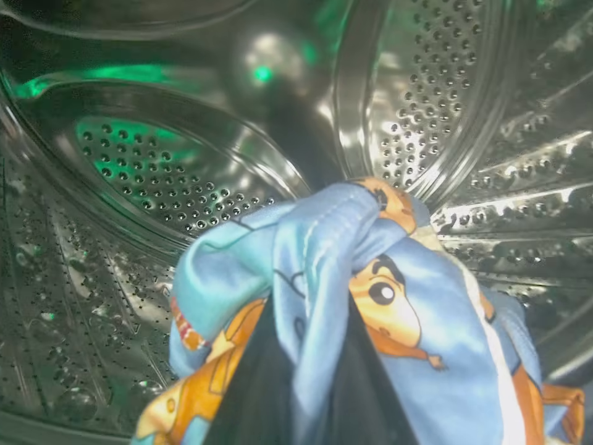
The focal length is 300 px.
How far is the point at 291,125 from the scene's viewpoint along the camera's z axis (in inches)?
11.28

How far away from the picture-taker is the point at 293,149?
29.5cm

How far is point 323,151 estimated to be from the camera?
0.29m

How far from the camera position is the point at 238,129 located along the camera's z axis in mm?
284

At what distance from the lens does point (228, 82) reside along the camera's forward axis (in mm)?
262

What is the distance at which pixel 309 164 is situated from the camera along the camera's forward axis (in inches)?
11.87

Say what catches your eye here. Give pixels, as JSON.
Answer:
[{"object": "clothes", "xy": [417, 346]}, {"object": "perforated steel drum", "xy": [448, 93]}]
